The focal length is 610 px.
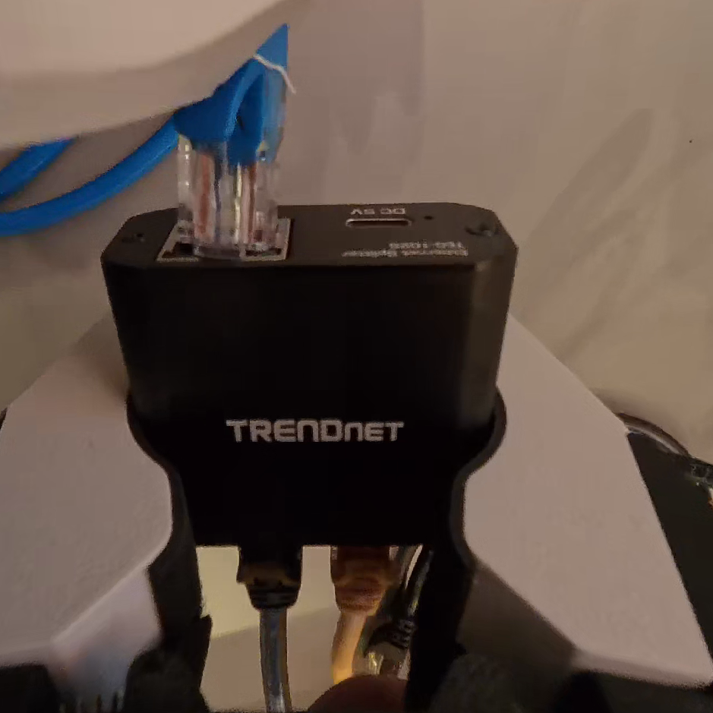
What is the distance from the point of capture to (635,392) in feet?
0.79

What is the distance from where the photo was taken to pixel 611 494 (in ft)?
0.27

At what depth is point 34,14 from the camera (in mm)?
35

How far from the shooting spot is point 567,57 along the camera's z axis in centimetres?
18.7

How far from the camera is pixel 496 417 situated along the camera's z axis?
0.311 feet

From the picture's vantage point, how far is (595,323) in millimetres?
224

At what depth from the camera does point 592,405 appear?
0.10m

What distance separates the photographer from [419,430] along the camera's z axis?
89 millimetres
